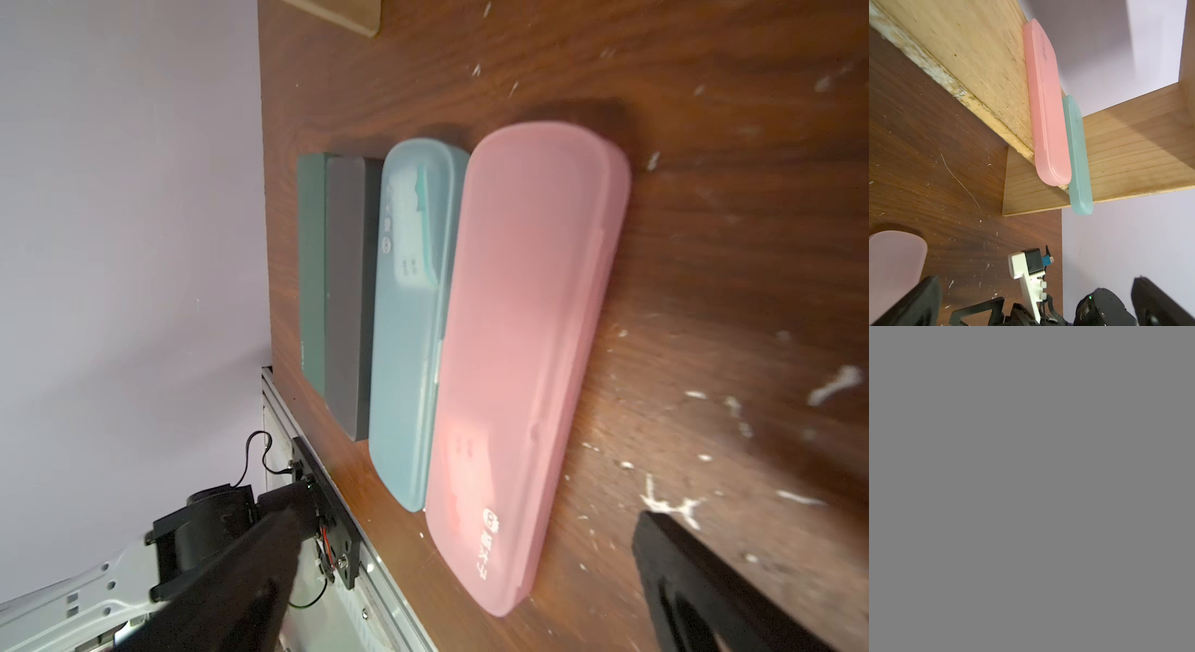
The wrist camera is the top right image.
Operator: How should the jaws travel relative to themselves to get to the pink pencil case at pixel column 1048, row 107 (centimetres)? Reply in plain English.
Robot: 0.9 centimeters right, 5.7 centimeters up and 18.2 centimeters forward from the fingertips.
